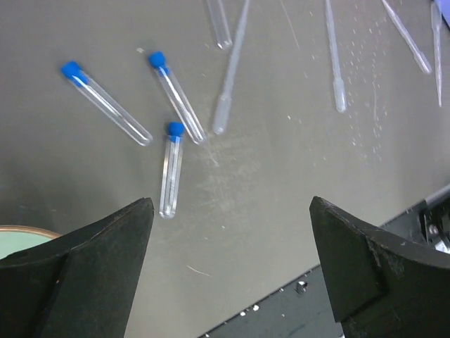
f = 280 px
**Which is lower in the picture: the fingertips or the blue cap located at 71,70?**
the fingertips

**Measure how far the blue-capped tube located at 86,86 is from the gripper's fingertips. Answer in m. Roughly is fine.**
0.16 metres

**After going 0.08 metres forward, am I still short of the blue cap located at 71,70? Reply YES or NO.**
YES

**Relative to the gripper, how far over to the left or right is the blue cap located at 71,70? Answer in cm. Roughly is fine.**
left by 12 centimetres

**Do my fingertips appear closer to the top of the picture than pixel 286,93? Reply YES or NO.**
NO

